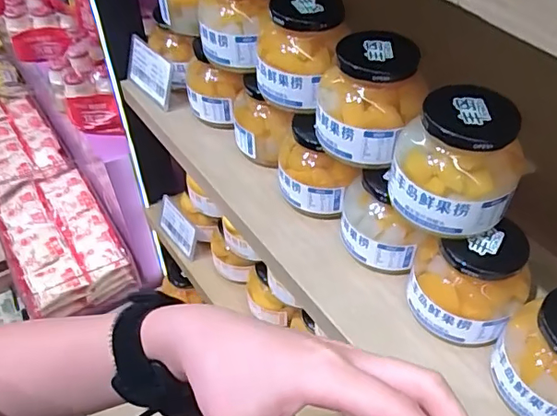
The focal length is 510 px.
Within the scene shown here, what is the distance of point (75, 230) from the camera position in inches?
39.88

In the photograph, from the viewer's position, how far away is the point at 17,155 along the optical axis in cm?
113.4

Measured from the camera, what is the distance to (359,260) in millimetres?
461

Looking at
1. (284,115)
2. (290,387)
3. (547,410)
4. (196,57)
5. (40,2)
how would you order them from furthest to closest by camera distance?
(40,2), (196,57), (284,115), (547,410), (290,387)

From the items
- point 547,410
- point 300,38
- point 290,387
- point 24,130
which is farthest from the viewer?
point 24,130

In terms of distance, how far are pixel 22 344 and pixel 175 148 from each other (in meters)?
0.347

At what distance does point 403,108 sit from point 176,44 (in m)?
0.345

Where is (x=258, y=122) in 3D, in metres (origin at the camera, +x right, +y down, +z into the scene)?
(-0.019, -0.087, 0.549)

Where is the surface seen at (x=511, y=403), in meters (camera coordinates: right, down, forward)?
(0.170, 0.143, 0.354)

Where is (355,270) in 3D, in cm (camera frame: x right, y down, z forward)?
(7.2, 5.8, 46.5)

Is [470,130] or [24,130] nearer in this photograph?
[470,130]

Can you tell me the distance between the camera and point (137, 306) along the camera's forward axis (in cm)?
27.5

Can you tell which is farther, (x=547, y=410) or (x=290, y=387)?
(x=547, y=410)

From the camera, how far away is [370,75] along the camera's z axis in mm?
394

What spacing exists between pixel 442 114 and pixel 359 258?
0.525ft

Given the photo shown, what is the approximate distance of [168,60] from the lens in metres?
0.645

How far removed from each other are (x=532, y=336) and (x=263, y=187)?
0.312 m

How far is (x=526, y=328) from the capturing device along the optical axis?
1.161 feet

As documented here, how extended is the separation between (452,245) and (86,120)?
25.21 inches

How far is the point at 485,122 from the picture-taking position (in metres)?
0.340

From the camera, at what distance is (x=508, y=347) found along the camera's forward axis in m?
0.355

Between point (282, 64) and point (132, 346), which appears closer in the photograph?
point (132, 346)

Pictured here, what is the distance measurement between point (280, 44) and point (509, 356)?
1.040ft
